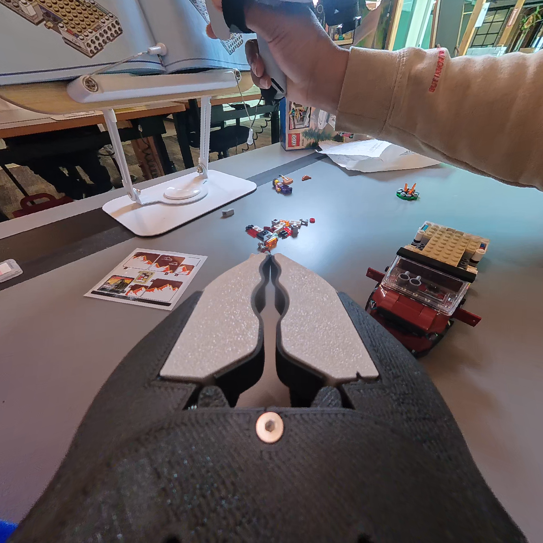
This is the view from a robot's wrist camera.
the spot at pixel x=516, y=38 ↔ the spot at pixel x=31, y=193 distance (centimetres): 871
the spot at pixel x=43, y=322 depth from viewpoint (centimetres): 21
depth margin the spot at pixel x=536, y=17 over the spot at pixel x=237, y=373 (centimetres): 432
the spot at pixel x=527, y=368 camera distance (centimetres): 16
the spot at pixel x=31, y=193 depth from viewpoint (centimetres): 222
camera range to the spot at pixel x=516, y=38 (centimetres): 465
